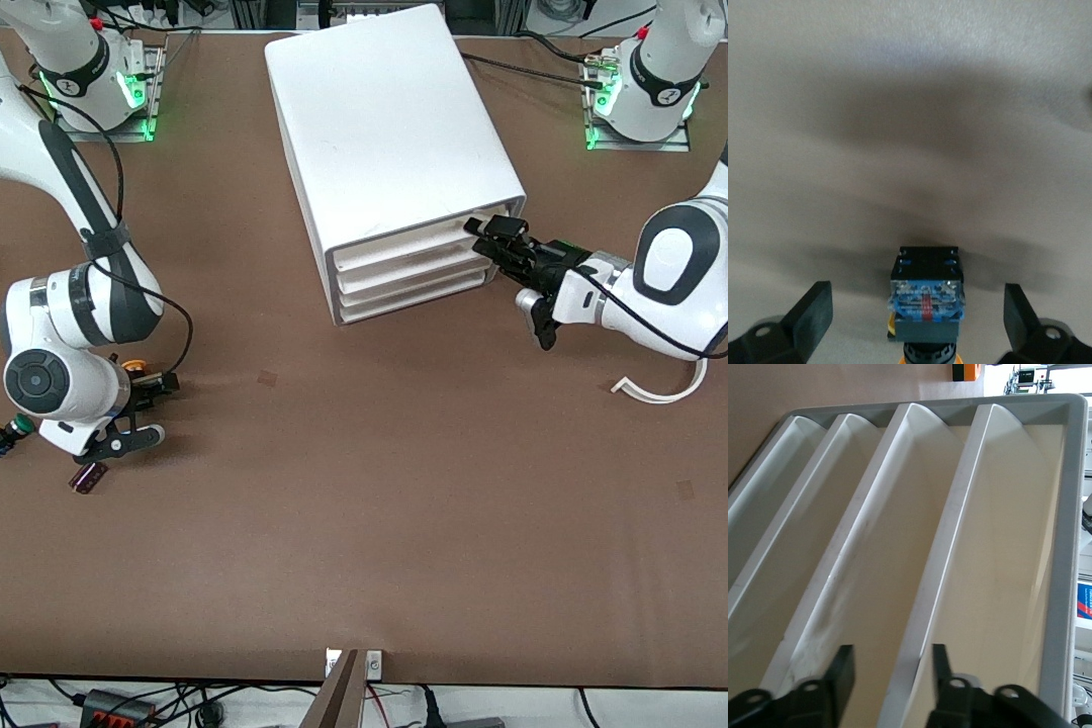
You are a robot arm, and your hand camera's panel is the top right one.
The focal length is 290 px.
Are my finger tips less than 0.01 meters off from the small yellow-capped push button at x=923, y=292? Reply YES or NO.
NO
